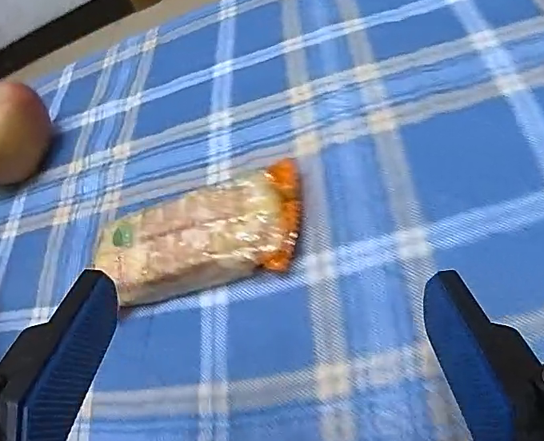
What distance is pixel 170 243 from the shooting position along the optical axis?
0.675 ft

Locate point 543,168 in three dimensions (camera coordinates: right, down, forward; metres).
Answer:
(0.111, -0.018, 0.180)

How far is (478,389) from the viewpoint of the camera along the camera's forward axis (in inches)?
3.23

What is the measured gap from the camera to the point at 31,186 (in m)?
0.307

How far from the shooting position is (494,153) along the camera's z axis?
193 millimetres

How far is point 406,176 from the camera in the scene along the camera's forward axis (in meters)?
0.205

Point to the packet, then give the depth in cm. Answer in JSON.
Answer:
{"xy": [206, 236], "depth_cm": 20.2}

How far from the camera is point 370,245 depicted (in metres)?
0.194

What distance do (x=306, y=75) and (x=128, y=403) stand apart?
0.190 meters

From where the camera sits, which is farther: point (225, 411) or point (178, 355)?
point (178, 355)

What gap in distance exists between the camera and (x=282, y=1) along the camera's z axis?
32.0 centimetres

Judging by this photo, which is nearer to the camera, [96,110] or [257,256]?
[257,256]

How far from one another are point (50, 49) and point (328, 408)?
198.8 centimetres

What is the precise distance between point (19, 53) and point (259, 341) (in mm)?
2014

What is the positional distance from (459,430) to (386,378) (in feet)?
0.105

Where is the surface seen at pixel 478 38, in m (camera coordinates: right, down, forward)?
(0.110, -0.093, 0.233)

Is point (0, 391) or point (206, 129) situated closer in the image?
point (0, 391)

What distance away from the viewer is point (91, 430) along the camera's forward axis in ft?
0.623
